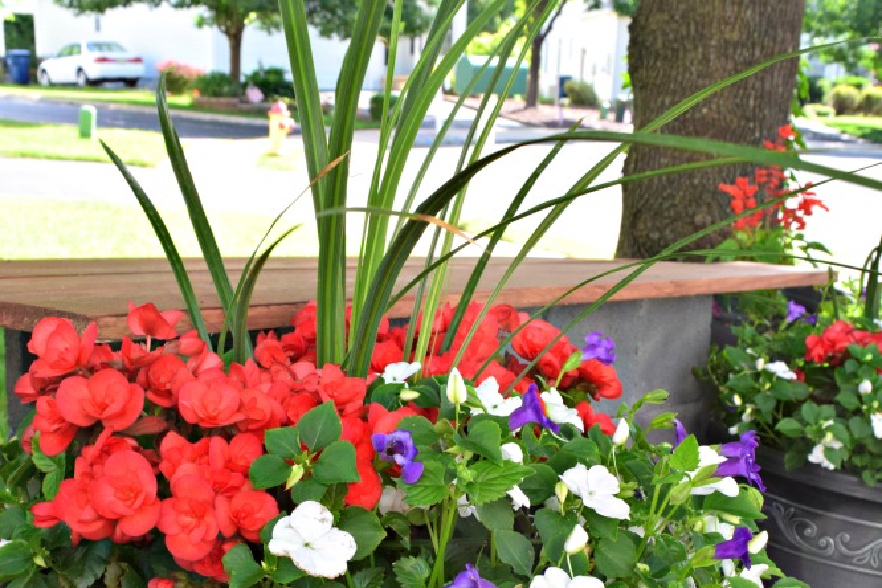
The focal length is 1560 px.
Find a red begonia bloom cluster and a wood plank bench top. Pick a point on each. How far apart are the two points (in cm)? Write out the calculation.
Red begonia bloom cluster: at (225, 419), depth ≈ 86.9 cm
Wood plank bench top: at (298, 285), depth ≈ 137.3 cm
Difference across the image ≈ 14.7 cm
Depth difference = 137.3 − 86.9 = 50.4 cm
Distance = √(difference across the image² + depth difference²) = √(14.7² + 50.4²) = 52.5 cm
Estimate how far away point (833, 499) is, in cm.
155.4
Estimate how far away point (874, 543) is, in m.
1.55
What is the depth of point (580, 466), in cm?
90.2
